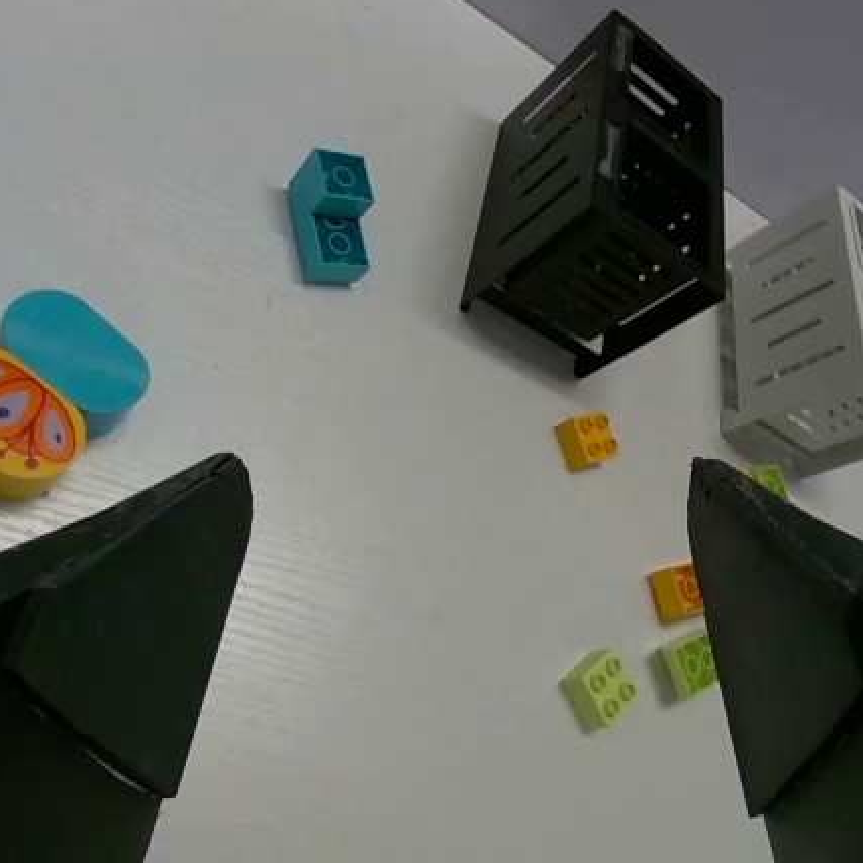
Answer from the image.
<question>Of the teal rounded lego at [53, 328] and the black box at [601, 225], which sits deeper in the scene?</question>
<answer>The black box sits farther back.</answer>
